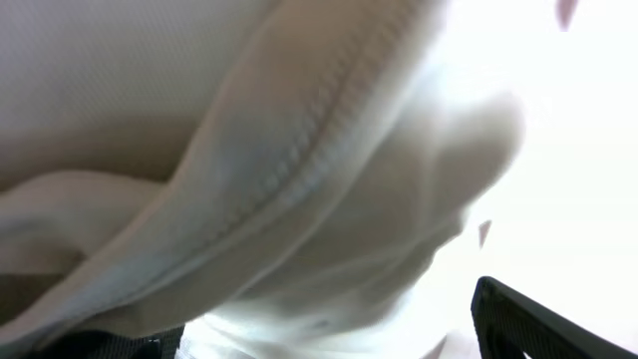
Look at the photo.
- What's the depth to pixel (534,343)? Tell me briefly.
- Maybe 69 mm.
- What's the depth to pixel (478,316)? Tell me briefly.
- Maybe 92 mm.
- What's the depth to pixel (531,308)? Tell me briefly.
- Maybe 72 mm.
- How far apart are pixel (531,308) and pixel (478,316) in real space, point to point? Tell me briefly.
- Just about 23 mm.
